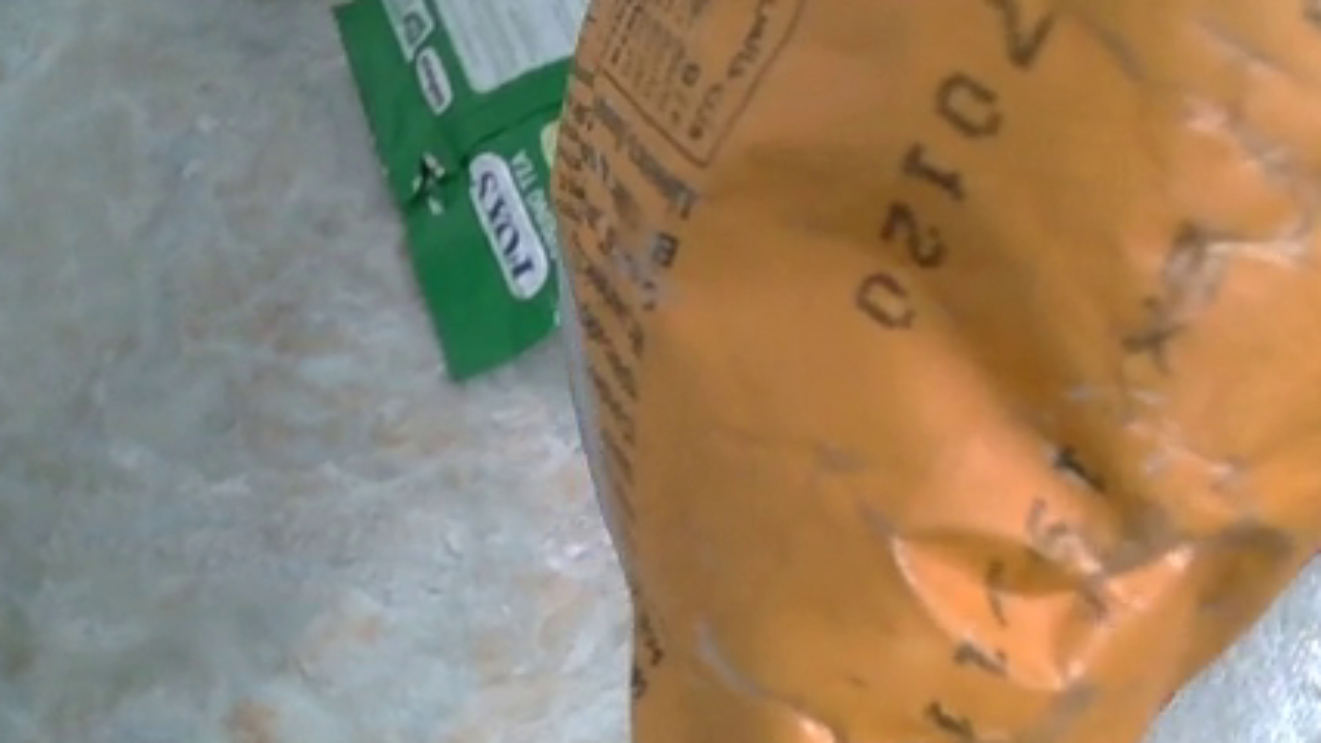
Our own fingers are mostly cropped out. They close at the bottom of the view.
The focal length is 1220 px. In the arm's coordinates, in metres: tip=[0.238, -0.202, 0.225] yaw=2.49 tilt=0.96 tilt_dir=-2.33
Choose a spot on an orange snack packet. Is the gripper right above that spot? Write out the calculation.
Orange snack packet: pixel (1089, 94)
Spot straight below the gripper: (837, 730)
Offset right in the picture ≈ 0.002 m
Offset up in the picture ≈ 0.018 m
Picture right, in the arm's axes = (cos(yaw), sin(yaw)) = (cos(2.49), sin(2.49)) = (-0.795, 0.606)
Picture up, in the arm's axes = (-sin(yaw), cos(yaw)) = (-0.606, -0.795)
Move = offset right · picture right + offset up · picture up = 0.002 · (-0.795, 0.606) + 0.018 · (-0.606, -0.795) = (-0.012, -0.013) m
Goal = tip + move = (0.238, -0.202) + (-0.012, -0.013) = (0.226, -0.215) m
Length of the move = √((-0.012)² + (-0.013)²) = 0.018 m
Lined up (within 0.02 m)? 0.018 < 0.02, so yes
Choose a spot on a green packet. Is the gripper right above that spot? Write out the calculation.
Green packet: pixel (461, 41)
Spot straight below the gripper: (837, 730)
Offset right in the picture ≈ -0.079 m
Offset up in the picture ≈ 0.215 m
Picture right, in the arm's axes = (cos(yaw), sin(yaw)) = (cos(2.49), sin(2.49)) = (-0.795, 0.606)
Picture up, in the arm's axes = (-sin(yaw), cos(yaw)) = (-0.606, -0.795)
Move = offset right · picture right + offset up · picture up = -0.079 · (-0.795, 0.606) + 0.215 · (-0.606, -0.795) = (-0.067, -0.219) m
Goal = tip + move = (0.238, -0.202) + (-0.067, -0.219) = (0.171, -0.421) m
Length of the move = √((-0.067)² + (-0.219)²) = 0.229 m
Lined up (within 0.02 m)? 0.229 ≥ 0.02, so no
